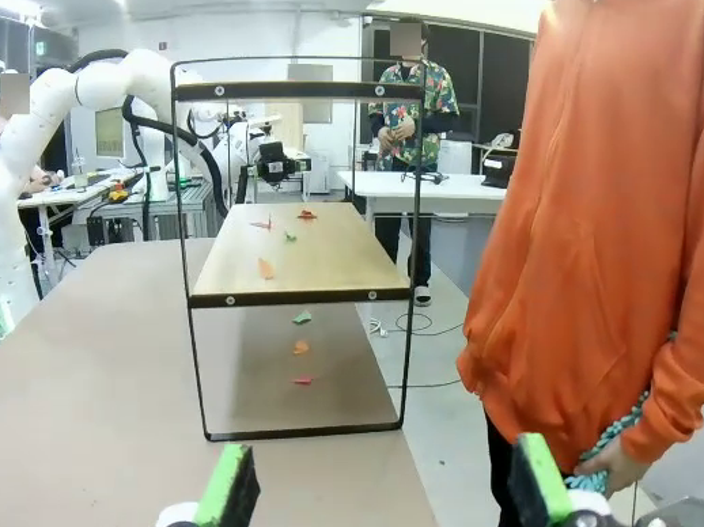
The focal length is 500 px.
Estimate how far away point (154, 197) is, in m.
2.438
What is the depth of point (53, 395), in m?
0.580
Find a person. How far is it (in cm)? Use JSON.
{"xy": [654, 211], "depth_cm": 44.6}
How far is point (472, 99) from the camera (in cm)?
470.6
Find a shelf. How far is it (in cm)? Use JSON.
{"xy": [309, 265], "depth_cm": 48.5}
